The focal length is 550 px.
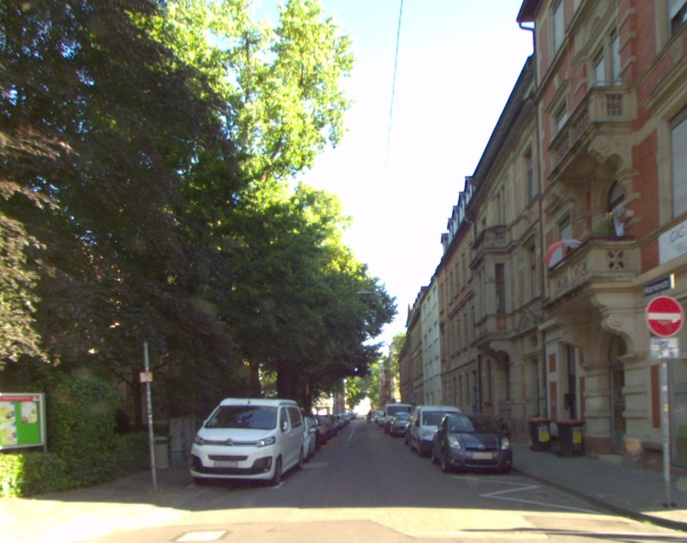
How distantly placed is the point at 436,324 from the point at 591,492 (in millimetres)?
36869

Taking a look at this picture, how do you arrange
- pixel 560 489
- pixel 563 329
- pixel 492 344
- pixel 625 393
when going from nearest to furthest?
pixel 560 489, pixel 625 393, pixel 563 329, pixel 492 344

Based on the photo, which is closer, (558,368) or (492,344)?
(558,368)

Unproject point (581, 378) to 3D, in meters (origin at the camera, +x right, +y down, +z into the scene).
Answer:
(6.83, 3.00, 15.18)

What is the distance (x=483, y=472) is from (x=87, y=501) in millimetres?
9131

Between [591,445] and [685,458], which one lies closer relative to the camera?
[685,458]

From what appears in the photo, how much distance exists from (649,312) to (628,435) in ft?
18.6

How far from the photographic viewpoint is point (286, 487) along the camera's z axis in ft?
38.6

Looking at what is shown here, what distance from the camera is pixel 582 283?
12.8 metres

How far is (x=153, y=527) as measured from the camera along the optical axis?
25.9 ft

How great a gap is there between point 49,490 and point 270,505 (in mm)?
4422

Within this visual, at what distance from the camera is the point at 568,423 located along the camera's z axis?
47.3 feet

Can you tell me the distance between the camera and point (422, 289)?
56655 millimetres

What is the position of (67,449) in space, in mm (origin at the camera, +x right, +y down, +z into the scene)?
(-5578, 3556, 10699)

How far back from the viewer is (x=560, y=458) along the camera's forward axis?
14446mm

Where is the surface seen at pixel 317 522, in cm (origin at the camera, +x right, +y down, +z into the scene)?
(-40, 375, 771)

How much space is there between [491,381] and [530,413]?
20.4ft

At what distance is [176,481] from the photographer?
12674 millimetres

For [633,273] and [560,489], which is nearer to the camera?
[560,489]

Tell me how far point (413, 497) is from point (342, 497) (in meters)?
1.42

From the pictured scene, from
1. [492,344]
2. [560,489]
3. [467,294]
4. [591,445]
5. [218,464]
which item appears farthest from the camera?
[467,294]

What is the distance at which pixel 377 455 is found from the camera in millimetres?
18916

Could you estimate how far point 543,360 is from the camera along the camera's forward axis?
18388 mm
